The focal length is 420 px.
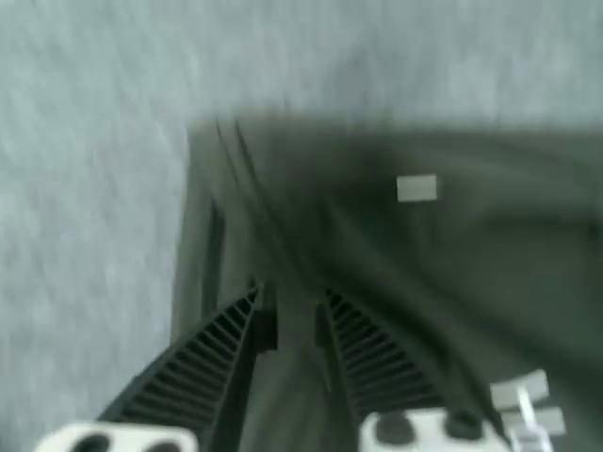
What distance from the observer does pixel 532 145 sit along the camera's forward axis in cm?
18.5

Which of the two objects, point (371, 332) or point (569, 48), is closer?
point (371, 332)

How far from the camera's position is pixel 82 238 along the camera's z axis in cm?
18.0

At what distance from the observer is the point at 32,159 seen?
0.615ft

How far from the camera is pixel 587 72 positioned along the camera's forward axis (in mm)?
192

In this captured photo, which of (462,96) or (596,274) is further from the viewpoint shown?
(462,96)

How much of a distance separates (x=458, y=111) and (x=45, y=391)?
0.21 meters

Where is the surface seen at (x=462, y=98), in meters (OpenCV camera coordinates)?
(0.072, -0.057, 0.190)

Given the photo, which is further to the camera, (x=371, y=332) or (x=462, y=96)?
(x=462, y=96)

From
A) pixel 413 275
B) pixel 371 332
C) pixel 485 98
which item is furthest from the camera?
pixel 485 98

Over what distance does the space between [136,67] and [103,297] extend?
0.10 meters

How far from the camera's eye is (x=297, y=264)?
171 mm

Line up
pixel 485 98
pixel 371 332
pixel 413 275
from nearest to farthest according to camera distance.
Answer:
pixel 371 332 → pixel 413 275 → pixel 485 98

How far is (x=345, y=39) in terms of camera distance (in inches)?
7.78

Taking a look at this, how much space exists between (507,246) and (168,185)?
0.14 metres

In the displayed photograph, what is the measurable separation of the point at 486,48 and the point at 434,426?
0.587ft

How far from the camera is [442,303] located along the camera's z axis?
16.8cm

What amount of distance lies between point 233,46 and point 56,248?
0.12 metres

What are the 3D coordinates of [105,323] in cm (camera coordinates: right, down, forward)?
(-7.9, 3.9, 17.3)

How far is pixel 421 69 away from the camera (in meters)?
0.19

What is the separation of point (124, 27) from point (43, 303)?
0.13 m

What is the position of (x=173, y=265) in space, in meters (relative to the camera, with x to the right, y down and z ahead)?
(-0.053, 0.016, 0.177)

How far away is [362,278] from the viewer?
0.555 feet
